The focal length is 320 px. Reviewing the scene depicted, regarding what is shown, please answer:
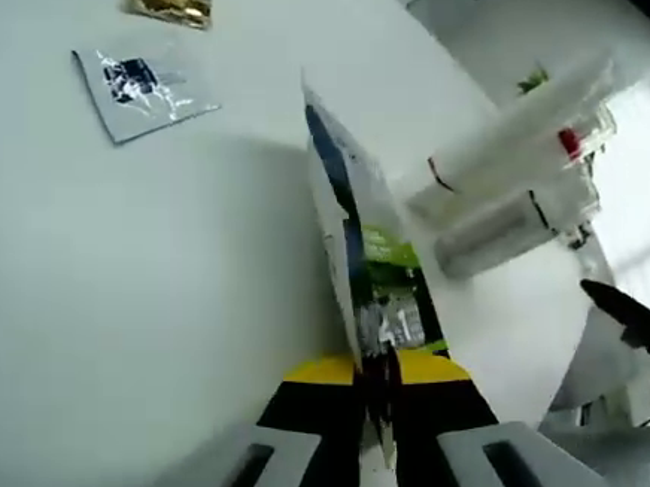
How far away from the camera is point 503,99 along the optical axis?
6.748 ft

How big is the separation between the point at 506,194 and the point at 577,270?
3.827 ft

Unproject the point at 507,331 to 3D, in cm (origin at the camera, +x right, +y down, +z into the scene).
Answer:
(16.9, 8.7, 25.4)

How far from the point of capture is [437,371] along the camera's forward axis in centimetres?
8.9

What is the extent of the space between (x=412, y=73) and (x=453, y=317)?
389mm

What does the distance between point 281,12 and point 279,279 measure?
242mm

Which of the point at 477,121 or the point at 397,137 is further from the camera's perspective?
the point at 477,121

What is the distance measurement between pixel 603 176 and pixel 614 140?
29.1cm

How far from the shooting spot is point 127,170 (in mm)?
99

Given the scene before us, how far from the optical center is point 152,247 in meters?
0.097

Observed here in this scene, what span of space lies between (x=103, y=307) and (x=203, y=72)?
126 millimetres

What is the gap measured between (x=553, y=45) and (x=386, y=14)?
7.406ft

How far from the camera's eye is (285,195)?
14.8cm

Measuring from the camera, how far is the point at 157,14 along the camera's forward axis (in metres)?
0.129

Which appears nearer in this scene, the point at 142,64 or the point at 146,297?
the point at 146,297

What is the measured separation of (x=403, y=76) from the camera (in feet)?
1.235

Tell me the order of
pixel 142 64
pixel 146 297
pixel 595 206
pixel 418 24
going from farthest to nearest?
pixel 418 24
pixel 595 206
pixel 142 64
pixel 146 297

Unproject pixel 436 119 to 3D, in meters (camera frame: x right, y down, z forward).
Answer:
(0.147, -0.166, 0.383)

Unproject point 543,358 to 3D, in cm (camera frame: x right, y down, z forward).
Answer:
(25.6, 14.7, 29.7)

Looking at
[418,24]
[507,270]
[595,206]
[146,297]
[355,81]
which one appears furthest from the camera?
[418,24]

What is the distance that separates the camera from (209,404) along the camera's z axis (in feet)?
0.287

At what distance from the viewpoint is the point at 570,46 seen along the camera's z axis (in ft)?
5.086

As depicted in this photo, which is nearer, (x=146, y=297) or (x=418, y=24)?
(x=146, y=297)
